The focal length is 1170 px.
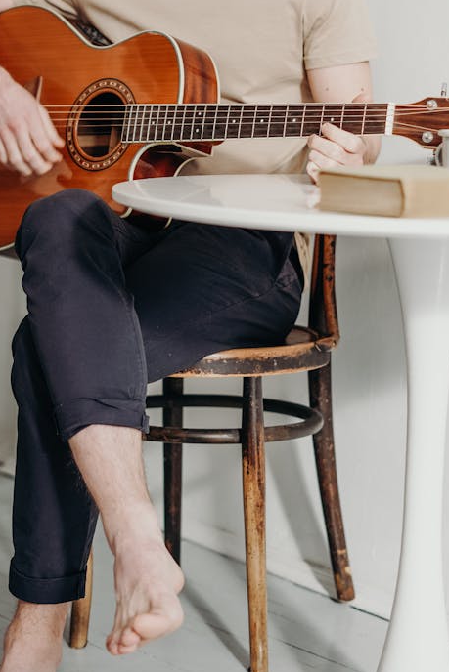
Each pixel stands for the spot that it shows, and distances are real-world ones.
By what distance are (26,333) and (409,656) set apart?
64cm

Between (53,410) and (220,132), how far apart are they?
0.50m

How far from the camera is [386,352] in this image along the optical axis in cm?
210

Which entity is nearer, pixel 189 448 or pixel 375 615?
pixel 375 615

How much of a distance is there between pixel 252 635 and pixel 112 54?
0.94 meters

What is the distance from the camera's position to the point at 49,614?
161 cm

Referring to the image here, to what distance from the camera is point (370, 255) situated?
83.2 inches

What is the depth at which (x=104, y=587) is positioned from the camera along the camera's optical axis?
2.17m

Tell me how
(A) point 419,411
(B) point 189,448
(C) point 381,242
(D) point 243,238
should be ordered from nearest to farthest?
1. (A) point 419,411
2. (D) point 243,238
3. (C) point 381,242
4. (B) point 189,448

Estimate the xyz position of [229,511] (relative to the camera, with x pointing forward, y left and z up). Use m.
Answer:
(2.42, -0.01, -0.36)

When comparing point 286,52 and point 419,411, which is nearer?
point 419,411

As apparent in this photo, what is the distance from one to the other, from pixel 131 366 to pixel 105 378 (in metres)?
0.04

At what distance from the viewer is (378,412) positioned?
213 cm

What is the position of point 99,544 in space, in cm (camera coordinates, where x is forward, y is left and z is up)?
(242, 26, -42)

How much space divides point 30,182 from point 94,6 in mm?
352

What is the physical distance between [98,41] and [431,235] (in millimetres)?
1048

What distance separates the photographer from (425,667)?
149 cm

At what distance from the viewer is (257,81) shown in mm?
1898

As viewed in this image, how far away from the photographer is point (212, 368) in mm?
1707

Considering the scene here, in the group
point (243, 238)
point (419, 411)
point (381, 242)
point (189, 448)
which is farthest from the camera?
point (189, 448)

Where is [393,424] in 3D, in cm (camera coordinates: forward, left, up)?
(210, -30, -16)

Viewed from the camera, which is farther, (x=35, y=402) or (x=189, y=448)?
(x=189, y=448)

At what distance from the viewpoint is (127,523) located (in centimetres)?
135
